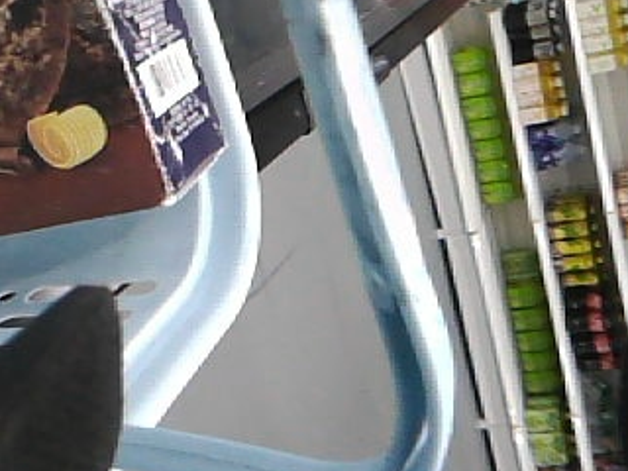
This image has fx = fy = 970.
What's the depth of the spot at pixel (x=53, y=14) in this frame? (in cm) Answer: 27.2 centimeters
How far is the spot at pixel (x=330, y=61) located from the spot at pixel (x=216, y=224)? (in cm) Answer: 19.4 centimeters
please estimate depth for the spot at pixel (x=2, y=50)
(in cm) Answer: 27.9 centimeters
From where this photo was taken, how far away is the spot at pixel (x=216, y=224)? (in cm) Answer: 33.9 centimeters
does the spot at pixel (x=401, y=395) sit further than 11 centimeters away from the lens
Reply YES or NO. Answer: YES
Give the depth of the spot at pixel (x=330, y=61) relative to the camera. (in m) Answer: 0.149 meters
